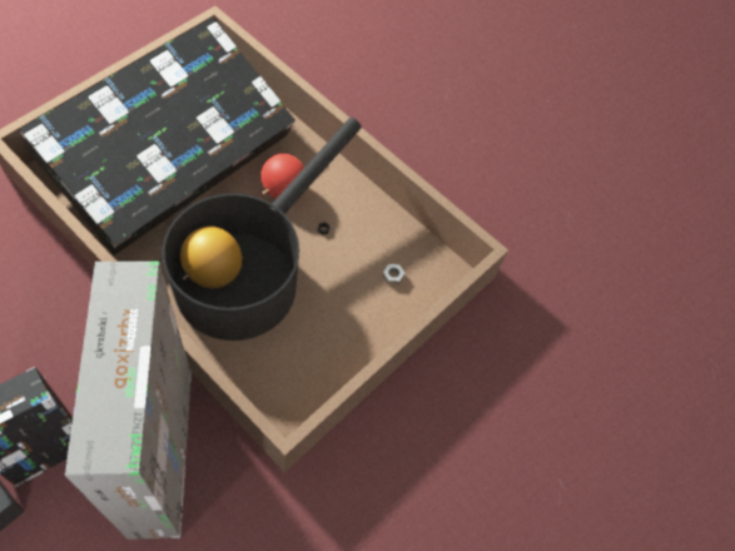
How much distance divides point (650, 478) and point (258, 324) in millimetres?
528

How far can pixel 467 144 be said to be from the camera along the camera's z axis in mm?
1186

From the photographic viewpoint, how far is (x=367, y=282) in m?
1.04

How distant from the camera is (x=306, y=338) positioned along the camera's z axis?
99.5 centimetres

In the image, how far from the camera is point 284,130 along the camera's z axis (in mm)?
1114

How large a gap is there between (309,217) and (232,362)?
247 millimetres

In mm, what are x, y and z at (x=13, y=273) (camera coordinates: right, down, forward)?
(-474, -3, 1003)

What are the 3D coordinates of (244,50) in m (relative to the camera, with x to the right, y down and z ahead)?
(-0.190, -0.348, 1.168)

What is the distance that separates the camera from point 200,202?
0.97 metres

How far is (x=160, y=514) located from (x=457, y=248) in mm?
539

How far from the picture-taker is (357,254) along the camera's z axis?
3.495 ft

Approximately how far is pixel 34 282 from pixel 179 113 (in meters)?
0.30

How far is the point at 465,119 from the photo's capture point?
3.973 feet

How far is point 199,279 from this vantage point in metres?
0.97

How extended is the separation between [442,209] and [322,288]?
0.20 m

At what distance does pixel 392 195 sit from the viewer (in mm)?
1112

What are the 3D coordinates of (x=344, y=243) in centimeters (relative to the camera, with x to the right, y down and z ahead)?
(-3.2, -4.5, 107.2)
